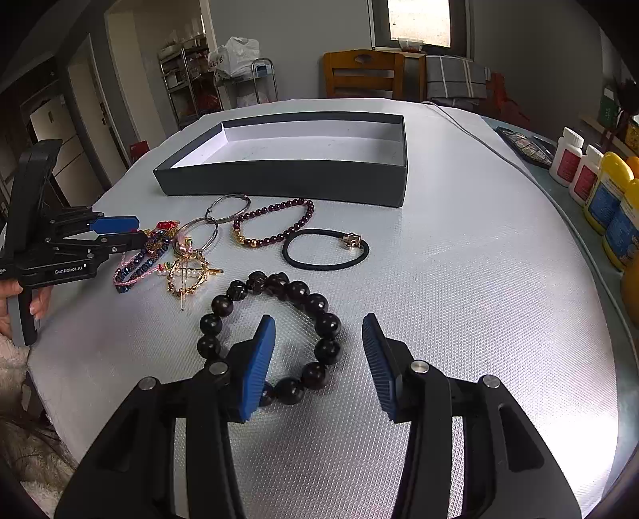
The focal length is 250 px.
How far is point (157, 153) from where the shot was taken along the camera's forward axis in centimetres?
44.4

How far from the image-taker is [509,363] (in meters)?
0.104

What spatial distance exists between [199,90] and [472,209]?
2.684m

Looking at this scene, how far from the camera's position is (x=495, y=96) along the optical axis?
68.3cm

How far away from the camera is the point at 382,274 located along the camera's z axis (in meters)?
0.161

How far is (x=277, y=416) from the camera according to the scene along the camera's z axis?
0.351 ft

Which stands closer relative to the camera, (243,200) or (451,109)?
(243,200)

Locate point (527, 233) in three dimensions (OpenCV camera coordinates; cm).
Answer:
(20.3, -2.7, 17.1)

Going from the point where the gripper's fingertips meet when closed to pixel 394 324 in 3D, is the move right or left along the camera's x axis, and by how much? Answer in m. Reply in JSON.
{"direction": "right", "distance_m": 0.044}

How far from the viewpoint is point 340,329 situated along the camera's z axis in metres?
0.130

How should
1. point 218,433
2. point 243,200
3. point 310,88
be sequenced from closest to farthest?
point 218,433
point 243,200
point 310,88

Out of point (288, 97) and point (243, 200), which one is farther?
point (288, 97)

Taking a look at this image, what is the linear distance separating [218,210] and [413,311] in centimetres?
20.4

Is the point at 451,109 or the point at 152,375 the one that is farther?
the point at 451,109

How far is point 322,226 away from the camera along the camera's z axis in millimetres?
198

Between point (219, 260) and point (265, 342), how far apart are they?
0.109 meters

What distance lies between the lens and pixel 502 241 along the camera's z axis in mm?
168

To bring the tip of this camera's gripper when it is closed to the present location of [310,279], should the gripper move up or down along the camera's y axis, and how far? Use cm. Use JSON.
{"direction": "up", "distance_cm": 2.5}

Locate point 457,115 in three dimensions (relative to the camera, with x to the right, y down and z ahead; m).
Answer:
(0.319, -0.330, 0.415)

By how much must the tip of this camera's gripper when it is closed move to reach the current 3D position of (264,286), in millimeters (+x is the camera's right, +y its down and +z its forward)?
(-34, -21, 24)

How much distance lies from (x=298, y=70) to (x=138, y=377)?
4.770 feet

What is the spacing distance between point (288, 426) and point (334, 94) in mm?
1377

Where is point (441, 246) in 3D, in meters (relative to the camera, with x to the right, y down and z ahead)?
(0.096, -0.012, 0.172)

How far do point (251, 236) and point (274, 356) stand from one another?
107 mm

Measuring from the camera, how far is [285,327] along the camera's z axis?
14.1 centimetres

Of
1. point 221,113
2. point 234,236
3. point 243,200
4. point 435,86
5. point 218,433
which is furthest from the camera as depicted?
point 435,86

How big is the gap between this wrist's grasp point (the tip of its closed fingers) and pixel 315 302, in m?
0.016
